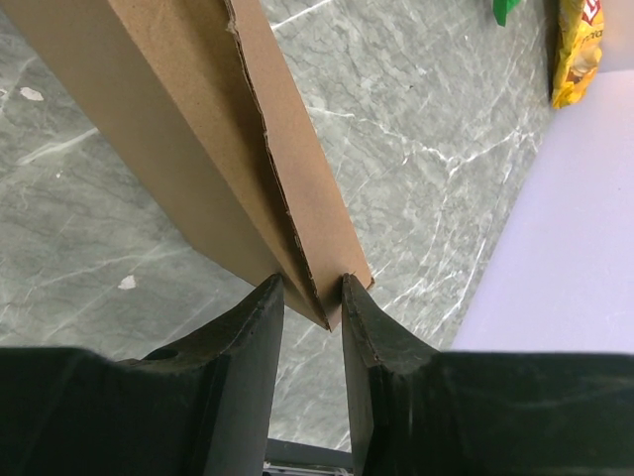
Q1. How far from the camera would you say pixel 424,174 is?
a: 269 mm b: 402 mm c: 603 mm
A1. b

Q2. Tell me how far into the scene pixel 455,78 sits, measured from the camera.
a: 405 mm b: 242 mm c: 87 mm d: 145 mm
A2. a

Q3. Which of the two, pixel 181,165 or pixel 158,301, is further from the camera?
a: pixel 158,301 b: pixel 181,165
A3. a

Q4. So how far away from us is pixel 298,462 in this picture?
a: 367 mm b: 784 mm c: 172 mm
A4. a

